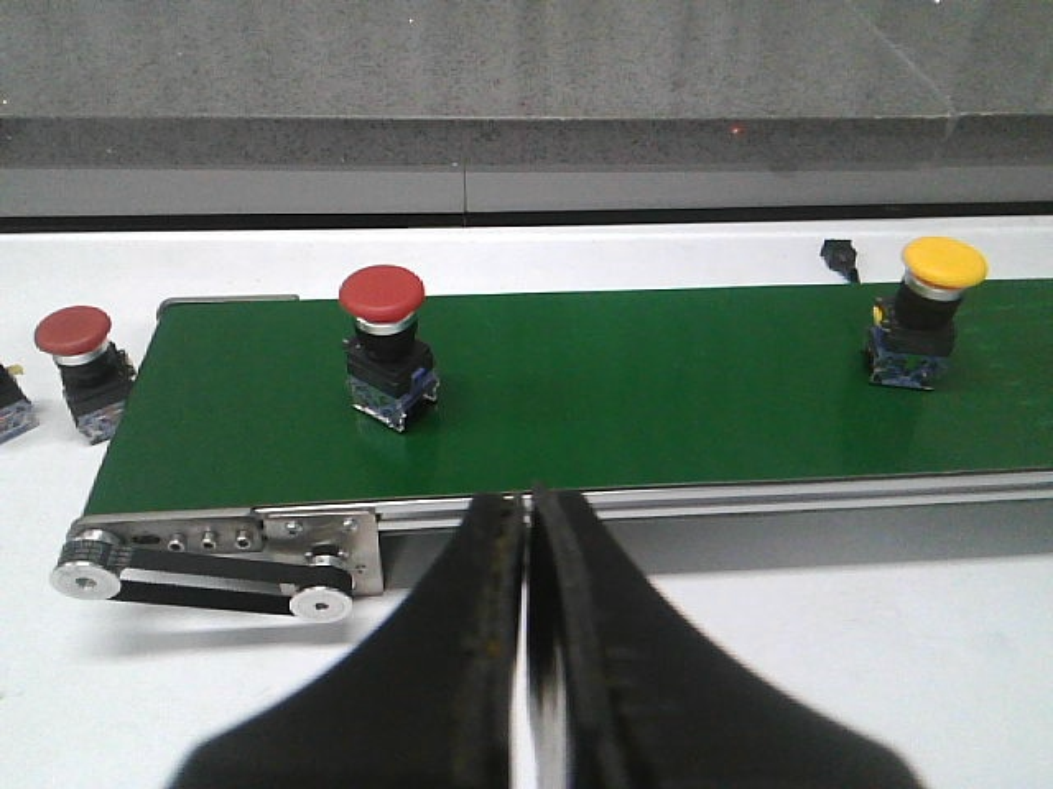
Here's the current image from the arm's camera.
Input: Straight-line distance, the yellow button at (x=941, y=262) to the red button at (x=379, y=295) in millimeters? Answer in a sentence.
Output: Measured in 3D, the distance from the yellow button at (x=941, y=262) to the red button at (x=379, y=295) is 266 millimeters.
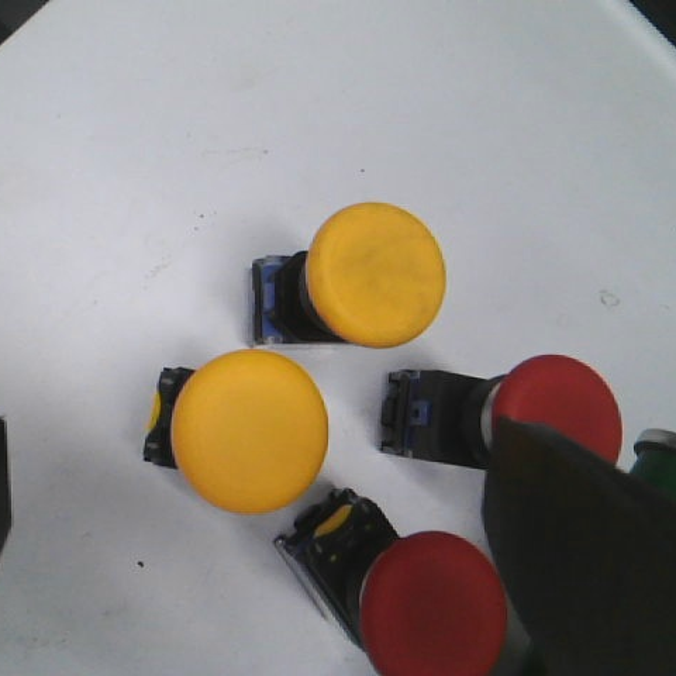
Input: Straight-line distance, the red button at (x=554, y=390) to the yellow button at (x=249, y=416) in millimeters? Answer in a sentence.
Output: Measured in 3D, the distance from the red button at (x=554, y=390) to the yellow button at (x=249, y=416) is 86 millimeters.
